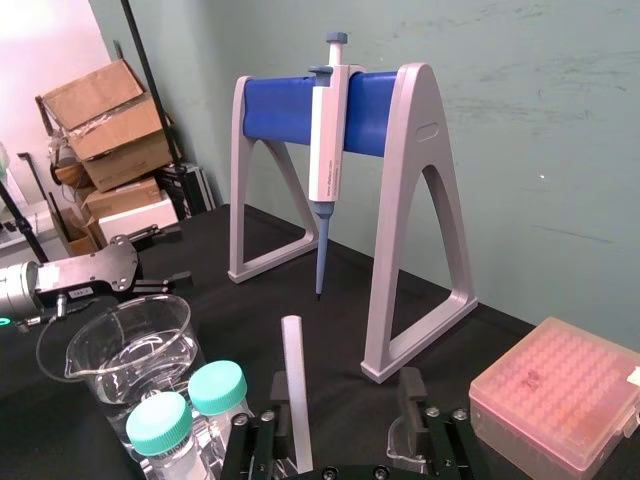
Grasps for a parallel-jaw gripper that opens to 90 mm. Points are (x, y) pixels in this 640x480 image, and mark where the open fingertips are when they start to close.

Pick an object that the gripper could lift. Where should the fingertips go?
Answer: [[266, 396], [336, 386]]

